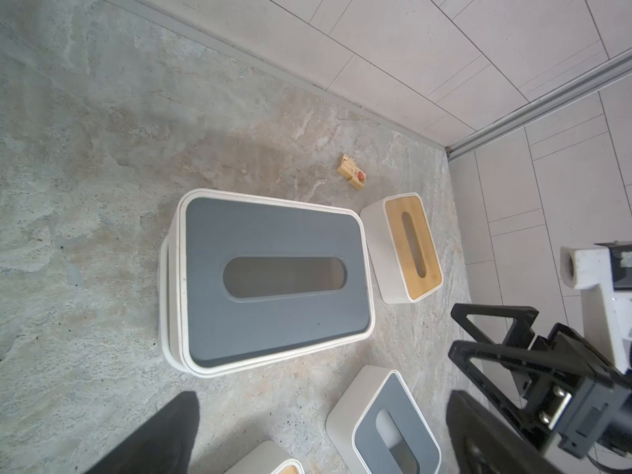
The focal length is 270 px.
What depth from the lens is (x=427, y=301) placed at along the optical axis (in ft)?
1.850

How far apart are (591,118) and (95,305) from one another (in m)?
0.900

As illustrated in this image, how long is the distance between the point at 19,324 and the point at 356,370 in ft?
1.298

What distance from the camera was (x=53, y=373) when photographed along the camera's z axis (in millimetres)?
237

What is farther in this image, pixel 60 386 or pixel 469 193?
pixel 469 193

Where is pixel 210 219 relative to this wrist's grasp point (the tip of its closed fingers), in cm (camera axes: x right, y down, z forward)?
(-7.9, -6.6, 10.1)

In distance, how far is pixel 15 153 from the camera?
0.257 meters

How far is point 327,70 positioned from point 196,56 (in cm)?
22.5

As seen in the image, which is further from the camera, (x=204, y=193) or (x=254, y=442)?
(x=254, y=442)

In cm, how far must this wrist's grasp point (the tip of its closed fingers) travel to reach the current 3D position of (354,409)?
31.5

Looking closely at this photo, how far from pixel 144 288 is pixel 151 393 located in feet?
0.332

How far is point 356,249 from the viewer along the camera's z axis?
10.66 inches

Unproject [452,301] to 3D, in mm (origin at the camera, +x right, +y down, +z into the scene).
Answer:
(323, 146, 610)

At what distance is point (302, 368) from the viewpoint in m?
0.368

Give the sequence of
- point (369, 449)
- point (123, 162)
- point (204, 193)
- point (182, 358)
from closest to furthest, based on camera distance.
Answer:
point (182, 358), point (204, 193), point (123, 162), point (369, 449)

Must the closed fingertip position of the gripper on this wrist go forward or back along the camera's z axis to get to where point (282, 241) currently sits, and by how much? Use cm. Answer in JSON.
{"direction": "forward", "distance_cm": 13.0}

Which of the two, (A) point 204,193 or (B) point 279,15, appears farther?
(B) point 279,15

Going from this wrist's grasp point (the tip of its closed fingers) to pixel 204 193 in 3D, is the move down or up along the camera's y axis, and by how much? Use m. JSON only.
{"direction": "up", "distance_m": 0.083}

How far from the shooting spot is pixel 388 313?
0.490 meters

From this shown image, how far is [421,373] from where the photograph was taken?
0.504 m

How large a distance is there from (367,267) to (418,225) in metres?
0.268

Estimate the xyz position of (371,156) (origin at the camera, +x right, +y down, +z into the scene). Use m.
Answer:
(0.116, -0.154, 0.550)

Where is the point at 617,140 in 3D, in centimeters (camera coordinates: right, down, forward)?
(60.7, -18.3, 52.0)

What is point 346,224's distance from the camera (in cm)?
26.9

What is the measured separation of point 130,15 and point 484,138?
2.514 feet

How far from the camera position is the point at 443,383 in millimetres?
537

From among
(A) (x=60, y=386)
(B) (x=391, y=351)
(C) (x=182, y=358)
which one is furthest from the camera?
(B) (x=391, y=351)
